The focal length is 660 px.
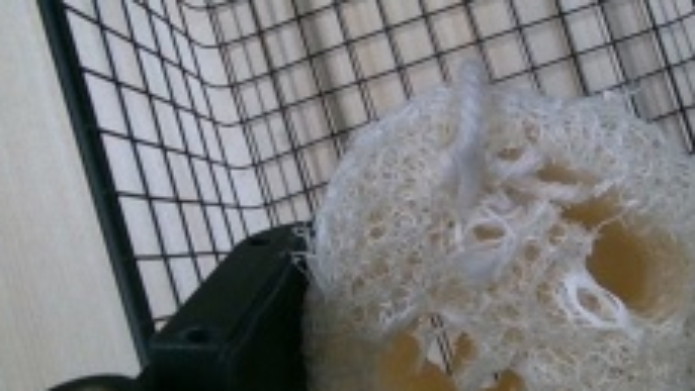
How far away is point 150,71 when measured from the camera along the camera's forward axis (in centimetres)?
22.2

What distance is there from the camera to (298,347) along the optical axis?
3.24 inches

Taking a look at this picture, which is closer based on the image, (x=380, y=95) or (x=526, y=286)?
(x=526, y=286)

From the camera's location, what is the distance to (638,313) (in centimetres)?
7.0

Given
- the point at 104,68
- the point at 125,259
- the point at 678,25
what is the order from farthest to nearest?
the point at 104,68
the point at 678,25
the point at 125,259

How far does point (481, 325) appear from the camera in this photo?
72 mm

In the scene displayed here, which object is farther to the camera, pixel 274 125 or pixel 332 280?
pixel 274 125

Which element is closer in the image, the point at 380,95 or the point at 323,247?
the point at 323,247

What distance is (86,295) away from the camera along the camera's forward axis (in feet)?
0.729

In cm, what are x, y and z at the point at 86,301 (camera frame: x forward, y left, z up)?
(22.2, 8.1, -3.4)

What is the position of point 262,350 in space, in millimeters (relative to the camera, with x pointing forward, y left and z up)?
(73, 9, -17)

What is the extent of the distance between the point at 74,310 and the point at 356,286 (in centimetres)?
17.5

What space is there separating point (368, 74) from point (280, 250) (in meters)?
0.130

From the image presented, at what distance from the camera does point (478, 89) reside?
0.226 ft

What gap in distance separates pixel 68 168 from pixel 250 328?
0.175m

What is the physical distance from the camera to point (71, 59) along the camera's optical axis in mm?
137

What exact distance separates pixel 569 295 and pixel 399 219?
0.068ft

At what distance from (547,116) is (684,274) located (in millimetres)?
23

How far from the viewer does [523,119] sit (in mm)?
68

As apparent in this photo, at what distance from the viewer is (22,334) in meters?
0.226

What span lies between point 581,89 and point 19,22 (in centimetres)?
18.0

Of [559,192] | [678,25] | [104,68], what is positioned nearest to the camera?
[559,192]

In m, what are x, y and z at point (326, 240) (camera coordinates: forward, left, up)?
(0.074, 0.002, -0.005)
